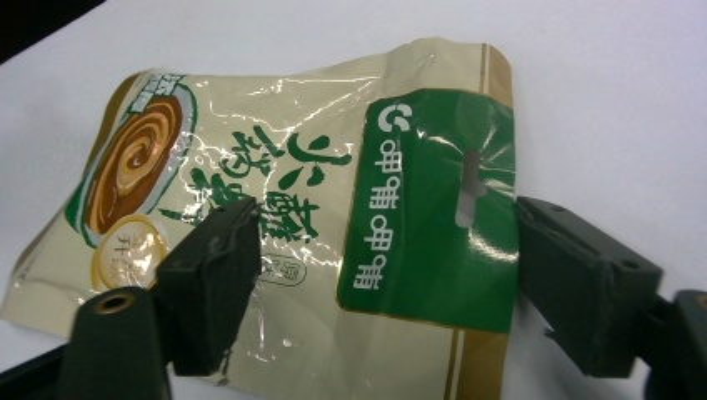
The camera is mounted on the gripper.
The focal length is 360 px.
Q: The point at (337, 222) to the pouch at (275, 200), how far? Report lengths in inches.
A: 0.9 inches
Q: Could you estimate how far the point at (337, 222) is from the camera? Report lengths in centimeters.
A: 11.3 centimeters
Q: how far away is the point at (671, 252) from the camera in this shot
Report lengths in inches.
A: 3.7 inches
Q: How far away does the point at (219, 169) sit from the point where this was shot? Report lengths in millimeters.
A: 129 millimeters
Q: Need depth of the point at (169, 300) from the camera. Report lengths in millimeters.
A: 66 millimeters
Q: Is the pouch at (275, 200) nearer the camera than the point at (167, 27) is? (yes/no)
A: Yes
